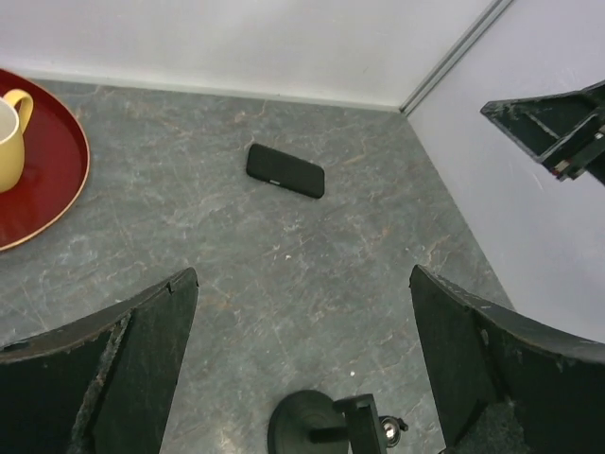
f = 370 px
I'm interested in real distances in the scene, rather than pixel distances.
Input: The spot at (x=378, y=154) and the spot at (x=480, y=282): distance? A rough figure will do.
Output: 36 centimeters
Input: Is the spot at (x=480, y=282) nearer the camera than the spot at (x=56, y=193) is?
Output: nope
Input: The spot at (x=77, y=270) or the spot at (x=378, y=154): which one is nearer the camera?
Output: the spot at (x=77, y=270)
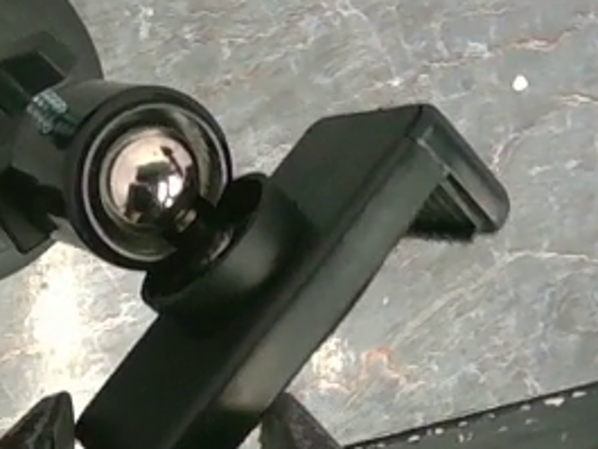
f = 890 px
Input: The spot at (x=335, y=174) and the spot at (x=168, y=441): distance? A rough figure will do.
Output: 5 centimeters
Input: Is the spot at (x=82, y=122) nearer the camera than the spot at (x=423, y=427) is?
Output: yep
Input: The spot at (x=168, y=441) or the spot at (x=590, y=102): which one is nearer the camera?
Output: the spot at (x=168, y=441)
